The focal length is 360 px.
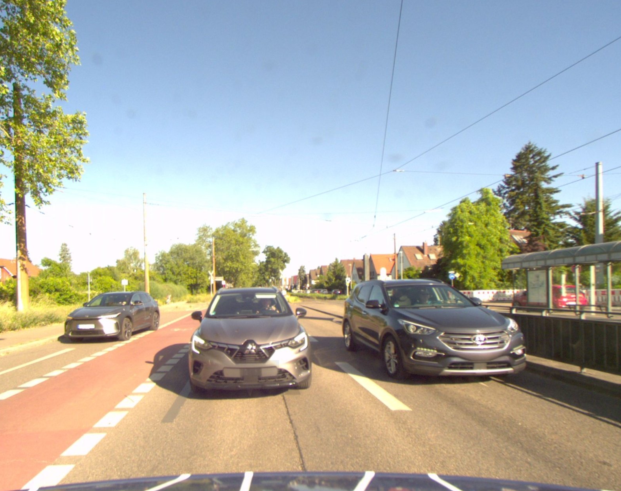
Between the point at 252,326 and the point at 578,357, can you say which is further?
the point at 578,357

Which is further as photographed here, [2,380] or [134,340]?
[134,340]

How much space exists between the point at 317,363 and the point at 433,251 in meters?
73.7

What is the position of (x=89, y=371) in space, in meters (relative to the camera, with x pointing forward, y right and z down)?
(6.79, -4.78, 2.69)

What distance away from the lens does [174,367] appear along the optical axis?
23.5 feet

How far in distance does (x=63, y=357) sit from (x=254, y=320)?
5.94m

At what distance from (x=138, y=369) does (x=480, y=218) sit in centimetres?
4341

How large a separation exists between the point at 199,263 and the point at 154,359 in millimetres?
57074

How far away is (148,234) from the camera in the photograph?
3156 cm

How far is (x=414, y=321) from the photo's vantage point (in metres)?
6.19

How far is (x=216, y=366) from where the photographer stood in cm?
433

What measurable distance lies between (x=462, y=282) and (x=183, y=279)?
41741mm

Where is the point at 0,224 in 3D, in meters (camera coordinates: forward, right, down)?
(11.77, -11.55, -0.86)

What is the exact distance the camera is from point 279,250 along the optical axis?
208 ft

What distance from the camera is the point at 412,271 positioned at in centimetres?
6488

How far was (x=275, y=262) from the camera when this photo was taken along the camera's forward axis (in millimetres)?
62891

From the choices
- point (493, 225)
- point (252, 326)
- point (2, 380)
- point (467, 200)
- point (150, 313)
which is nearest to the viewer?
point (252, 326)

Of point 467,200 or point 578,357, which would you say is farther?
point 467,200

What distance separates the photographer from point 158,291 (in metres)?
35.3

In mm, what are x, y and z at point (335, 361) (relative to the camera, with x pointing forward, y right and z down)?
(7941, 520, 2602)

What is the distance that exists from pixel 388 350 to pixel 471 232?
41453 mm

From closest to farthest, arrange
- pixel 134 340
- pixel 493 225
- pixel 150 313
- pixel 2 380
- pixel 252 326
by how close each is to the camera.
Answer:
pixel 252 326, pixel 2 380, pixel 134 340, pixel 150 313, pixel 493 225

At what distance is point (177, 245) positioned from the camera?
206 feet
